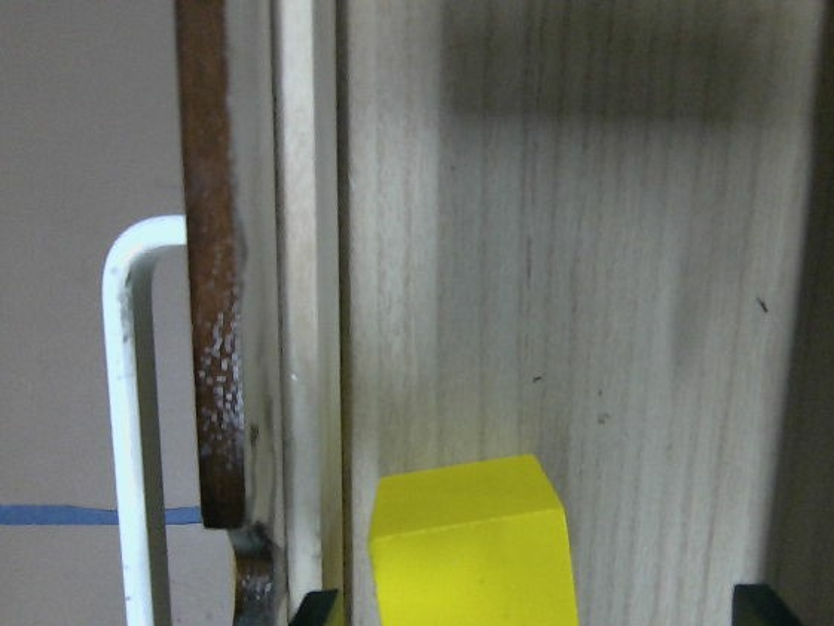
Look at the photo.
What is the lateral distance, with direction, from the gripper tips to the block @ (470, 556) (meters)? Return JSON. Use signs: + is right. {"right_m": -0.015}
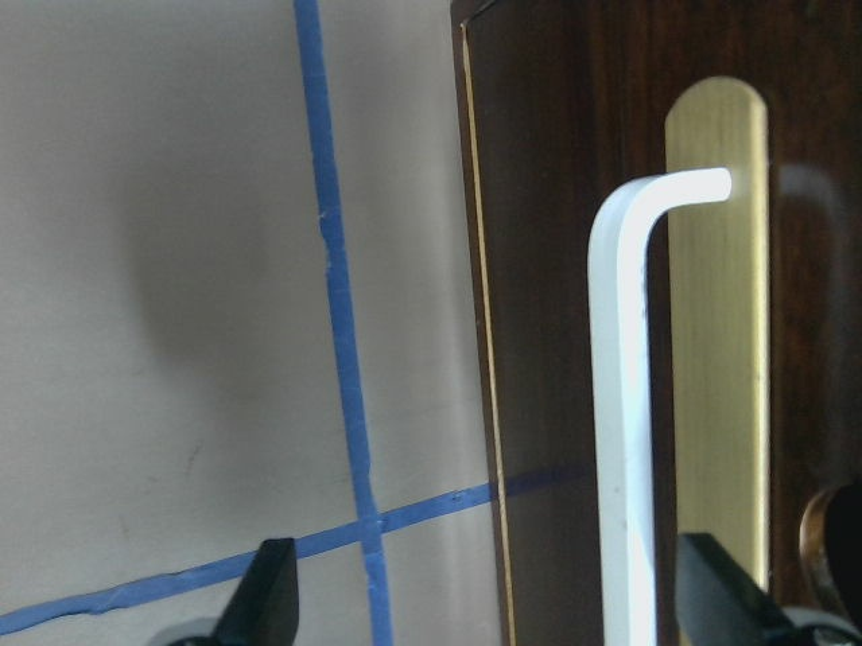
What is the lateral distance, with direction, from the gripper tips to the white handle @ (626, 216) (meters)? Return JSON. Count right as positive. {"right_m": 0.029}
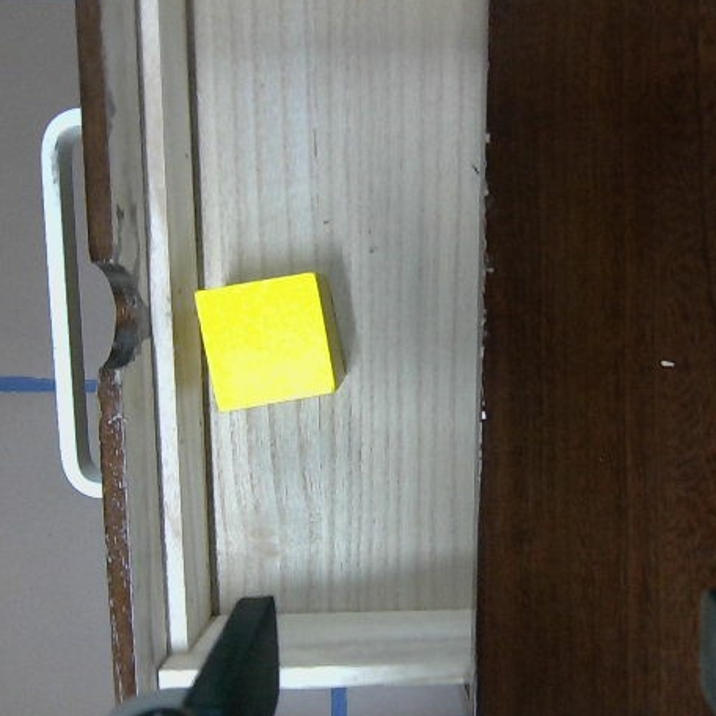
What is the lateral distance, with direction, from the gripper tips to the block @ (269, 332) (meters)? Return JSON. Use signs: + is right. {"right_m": -0.076}
